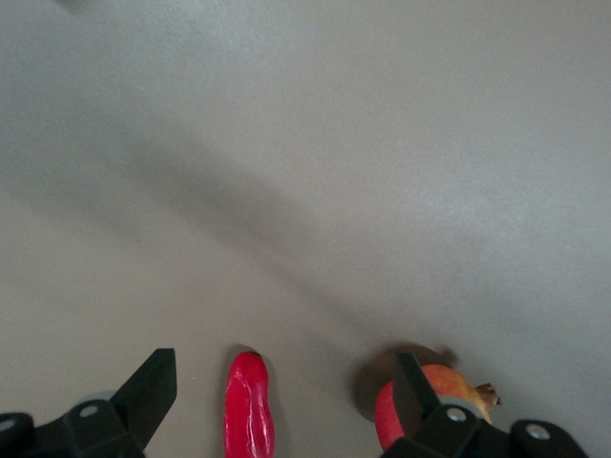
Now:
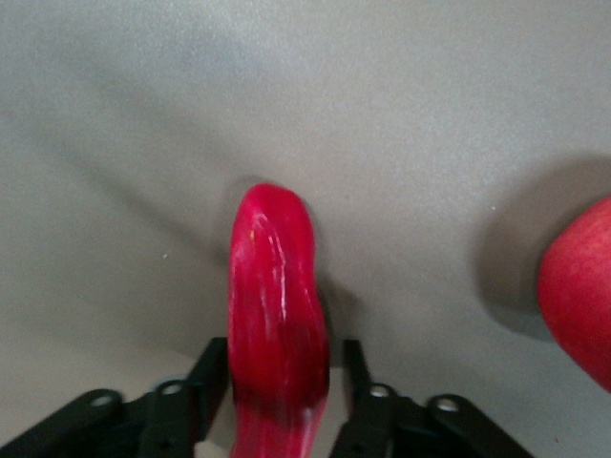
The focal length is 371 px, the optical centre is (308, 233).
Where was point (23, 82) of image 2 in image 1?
[130, 298]
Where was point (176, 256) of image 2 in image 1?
[198, 378]
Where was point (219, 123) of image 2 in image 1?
[222, 321]
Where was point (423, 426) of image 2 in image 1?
on the gripper
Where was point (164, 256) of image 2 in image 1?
[192, 378]
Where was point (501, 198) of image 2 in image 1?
[360, 360]
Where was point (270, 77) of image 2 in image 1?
[247, 303]
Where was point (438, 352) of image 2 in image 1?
[332, 431]
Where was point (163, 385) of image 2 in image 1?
on the gripper
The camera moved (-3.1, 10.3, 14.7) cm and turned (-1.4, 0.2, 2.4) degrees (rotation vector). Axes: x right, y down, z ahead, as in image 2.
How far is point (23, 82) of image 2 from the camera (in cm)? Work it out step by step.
In image 1: (130, 298)
Lens distortion: small
With the camera's turn undone = (130, 298) rotated by (1.4, -0.2, -2.4) degrees = (132, 296)
Parallax in y = 296 - 82 = 214 px
Pixels from centre = 296 - 233 = 63 px
Depth = (focal length * move down - pixels from centre * move ahead) / parallax = (371 * 10.3 - 63 * 14.7) / 214 = (3821.3 - 926.1) / 214 = 2895.2 / 214 = 13.5 cm
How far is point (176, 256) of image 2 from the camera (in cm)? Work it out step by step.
In image 1: (198, 378)
Lens distortion: small
With the camera's turn undone = (198, 378) rotated by (1.4, -0.2, -2.4) degrees = (204, 372)
Parallax in y = 372 - 256 = 116 px
Pixels from centre = 372 - 233 = 139 px
Depth = (focal length * move down - pixels from centre * move ahead) / parallax = (371 * 10.3 - 139 * 14.7) / 116 = (3821.3 - 2043.3) / 116 = 1778 / 116 = 15.3 cm
